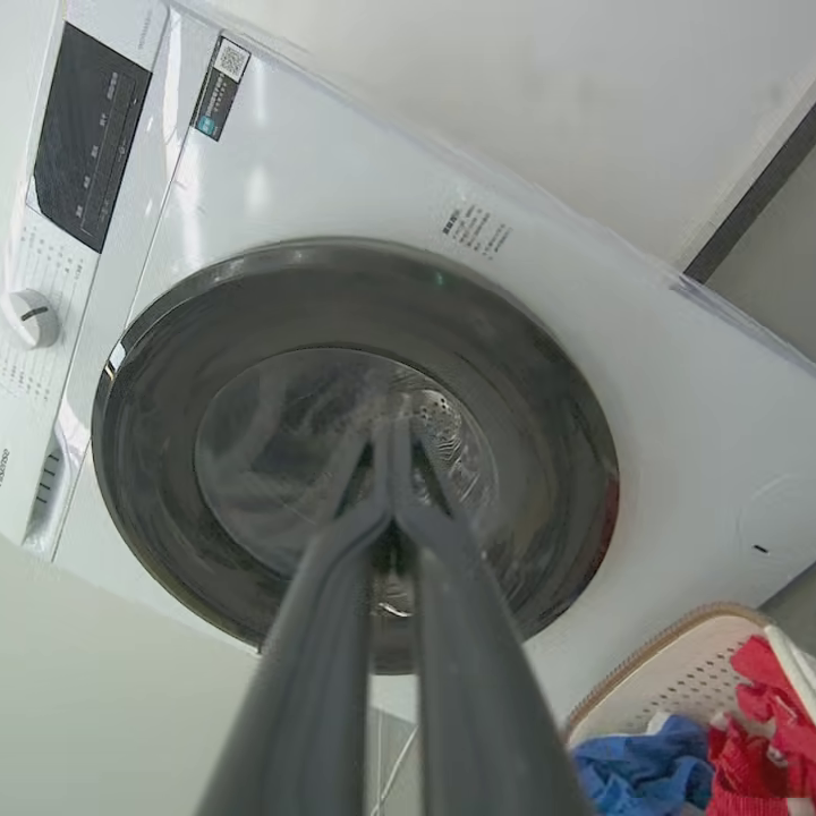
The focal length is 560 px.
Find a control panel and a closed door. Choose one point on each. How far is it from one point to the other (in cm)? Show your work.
Control panel: at (88, 136), depth ≈ 43.0 cm
Closed door: at (558, 453), depth ≈ 46.7 cm
Difference across the image ≈ 45.1 cm
Depth difference = 46.7 − 43.0 = 3.7 cm
Total distance = √(difference across the image² + depth difference²) = √(45.1² + 3.7²) = 45.3 cm
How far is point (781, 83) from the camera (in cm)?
84.4
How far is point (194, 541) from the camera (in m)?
0.59
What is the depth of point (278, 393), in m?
0.52
